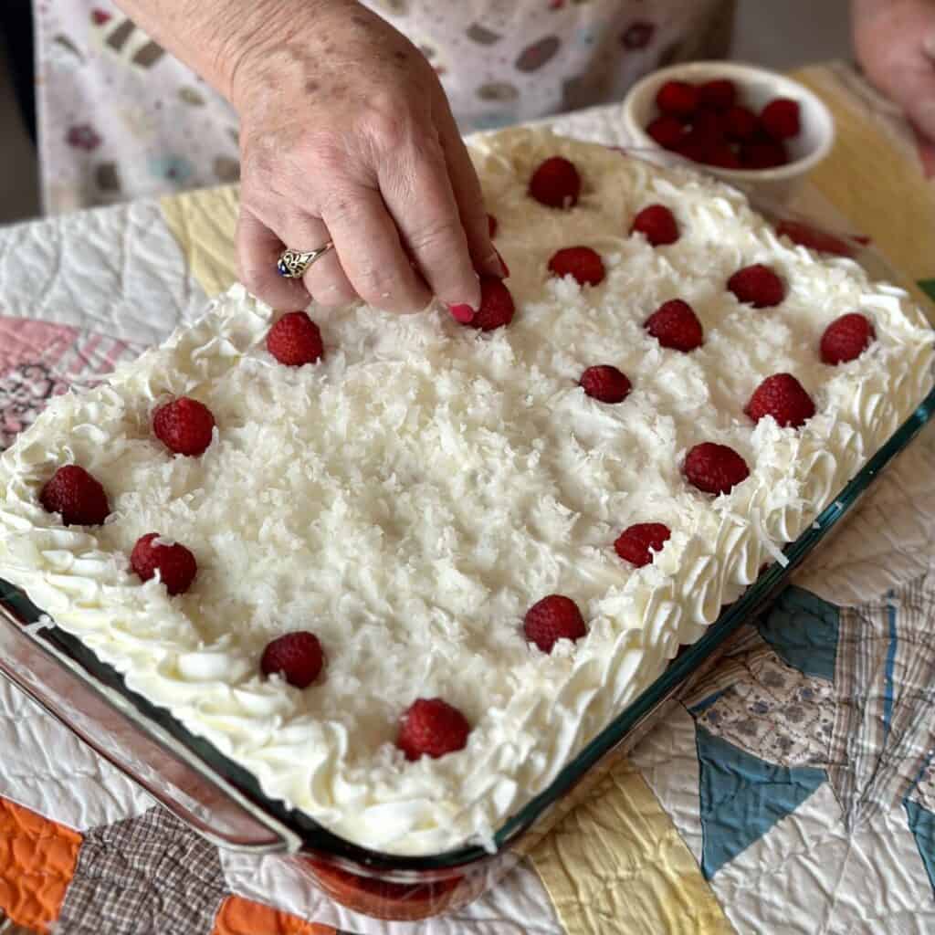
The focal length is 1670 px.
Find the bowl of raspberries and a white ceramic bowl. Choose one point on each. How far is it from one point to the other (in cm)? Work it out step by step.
Bowl of raspberries: pixel (732, 123), depth: about 86.7 cm
White ceramic bowl: pixel (750, 98), depth: about 88.7 cm
Difference in the image plane: about 2.2 cm
Depth difference = 88.7 - 86.7 = 2.0 cm
Total distance = sqrt(difference in the image plane^2 + depth difference^2) = sqrt(2.2^2 + 2.0^2) = 3.0 cm
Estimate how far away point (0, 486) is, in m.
0.63
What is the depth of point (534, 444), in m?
0.67
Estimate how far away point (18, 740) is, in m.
0.66
